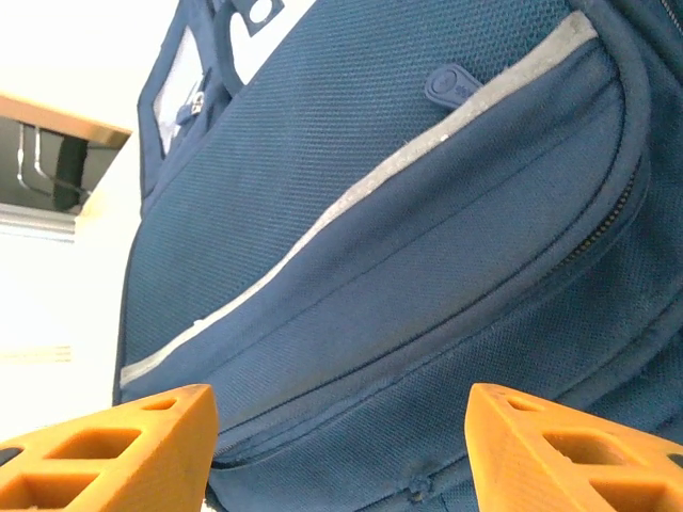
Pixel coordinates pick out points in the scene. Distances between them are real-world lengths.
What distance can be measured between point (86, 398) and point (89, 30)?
513 millimetres

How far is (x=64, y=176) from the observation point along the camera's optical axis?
2.455 m

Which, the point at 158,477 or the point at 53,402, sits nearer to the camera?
the point at 158,477

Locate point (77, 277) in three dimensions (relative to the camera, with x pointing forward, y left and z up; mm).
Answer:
(736, 462, -43)

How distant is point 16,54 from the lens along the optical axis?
0.543m

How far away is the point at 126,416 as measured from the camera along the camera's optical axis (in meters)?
0.075

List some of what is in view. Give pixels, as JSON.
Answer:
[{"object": "student bag", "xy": [374, 213]}]

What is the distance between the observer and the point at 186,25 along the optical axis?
0.316 metres

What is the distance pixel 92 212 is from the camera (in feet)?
2.356

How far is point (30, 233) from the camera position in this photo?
0.762 metres

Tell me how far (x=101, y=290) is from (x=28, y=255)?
0.790 ft

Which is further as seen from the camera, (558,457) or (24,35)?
(24,35)

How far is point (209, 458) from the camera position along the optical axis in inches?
3.61

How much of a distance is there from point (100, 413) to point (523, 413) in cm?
7.7

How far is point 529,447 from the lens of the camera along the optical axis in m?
0.065

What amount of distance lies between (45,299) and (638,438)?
89.1 cm

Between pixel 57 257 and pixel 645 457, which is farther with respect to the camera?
pixel 57 257

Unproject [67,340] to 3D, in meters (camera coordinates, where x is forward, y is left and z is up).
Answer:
(0.747, 0.486, -0.157)
